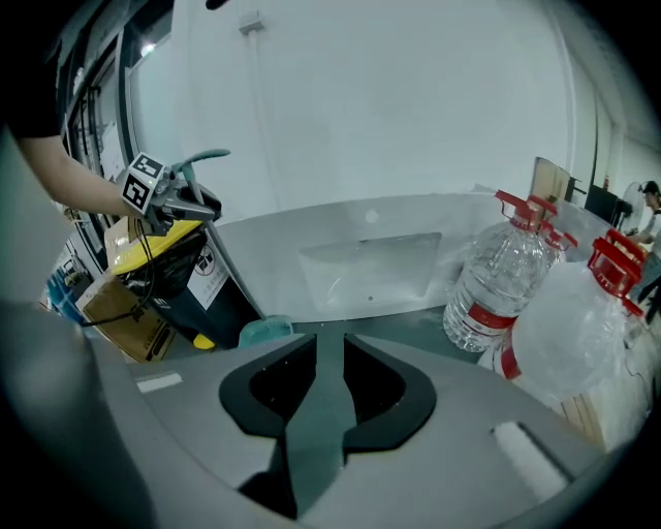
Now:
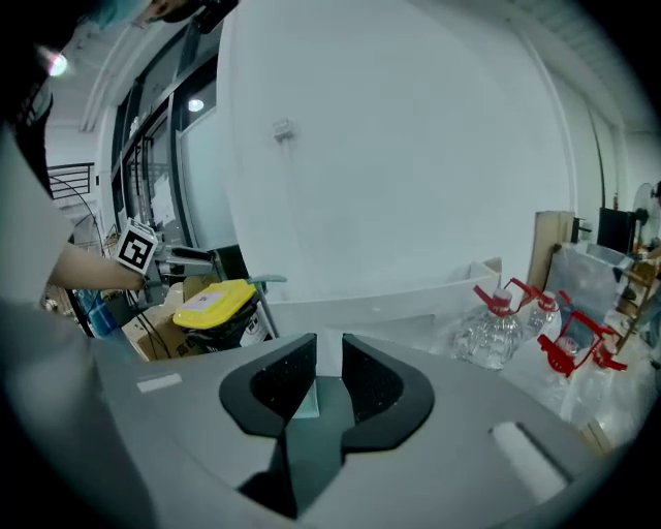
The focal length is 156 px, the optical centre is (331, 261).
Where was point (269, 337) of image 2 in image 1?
[230, 282]
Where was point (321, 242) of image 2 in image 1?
[292, 143]
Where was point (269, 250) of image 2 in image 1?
[222, 163]
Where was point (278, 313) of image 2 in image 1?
[231, 239]
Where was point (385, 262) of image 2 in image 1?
[376, 172]
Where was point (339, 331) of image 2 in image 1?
[317, 257]
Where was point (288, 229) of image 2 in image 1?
[247, 131]
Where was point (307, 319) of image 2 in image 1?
[272, 242]
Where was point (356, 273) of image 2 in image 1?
[338, 185]
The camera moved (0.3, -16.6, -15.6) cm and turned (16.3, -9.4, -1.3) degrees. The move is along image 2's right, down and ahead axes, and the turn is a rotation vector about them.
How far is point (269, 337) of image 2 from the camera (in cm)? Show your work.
Match in image 1: (230, 282)
Lens distortion: too large to triangulate
Depth ≈ 80.2 cm
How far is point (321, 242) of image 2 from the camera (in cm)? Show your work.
Match in image 1: (292, 143)
Lens distortion: too large to triangulate
Depth ≈ 70.8 cm
